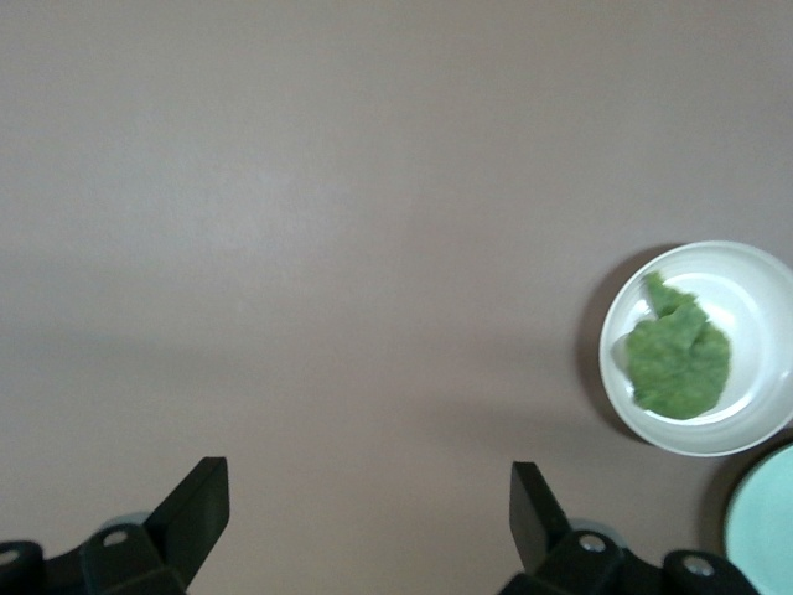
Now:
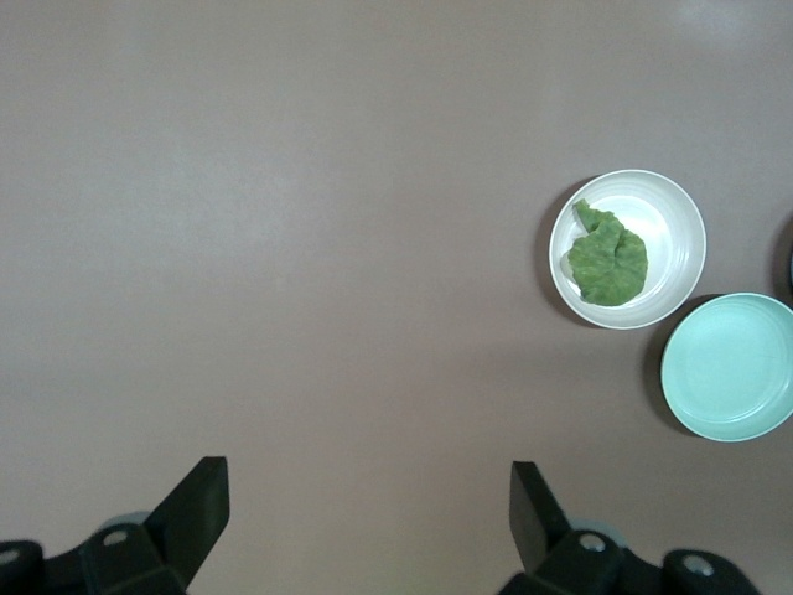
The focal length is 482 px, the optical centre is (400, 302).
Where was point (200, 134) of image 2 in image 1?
[176, 96]
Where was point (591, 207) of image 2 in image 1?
[667, 284]
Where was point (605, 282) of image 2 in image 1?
[670, 385]
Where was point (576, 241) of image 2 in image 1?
[640, 323]
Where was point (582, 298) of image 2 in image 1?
[635, 400]
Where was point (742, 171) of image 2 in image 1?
out of view
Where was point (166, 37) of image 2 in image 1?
out of view
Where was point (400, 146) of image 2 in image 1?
[430, 159]
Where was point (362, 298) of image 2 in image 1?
[343, 345]
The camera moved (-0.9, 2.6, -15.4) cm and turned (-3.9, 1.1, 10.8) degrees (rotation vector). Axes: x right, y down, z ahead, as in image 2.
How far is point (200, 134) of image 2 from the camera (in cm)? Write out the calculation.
Same point in image 1: (176, 96)
Lens distortion: small
Corrected for the turn = (176, 96) rotated by (3.9, -1.1, -10.8) degrees = (119, 103)
Parallax in x = 119 - 200 = -81 px
Pixels from centre = 119 - 400 = -281 px
Depth = (focal length · move right - pixels from centre · move ahead) / parallax = (482 · (-0.9) - (-281) · (-15.4)) / (-81) = (-433.8 - 4327.4) / (-81) = -4761.2 / (-81) = 58.8 cm
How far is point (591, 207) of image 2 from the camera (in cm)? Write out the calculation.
Same point in image 1: (667, 284)
Lens distortion: small
Corrected for the turn = (667, 284) rotated by (3.9, -1.1, -10.8) degrees = (646, 203)
Parallax in x = 646 - 591 = 55 px
Pixels from centre = 646 - 400 = 246 px
Depth = (focal length · move right - pixels from centre · move ahead) / parallax = (482 · (-0.9) - 246 · (-15.4)) / 55 = (-433.8 - (-3788.4)) / 55 = 3354.6 / 55 = 61.0 cm
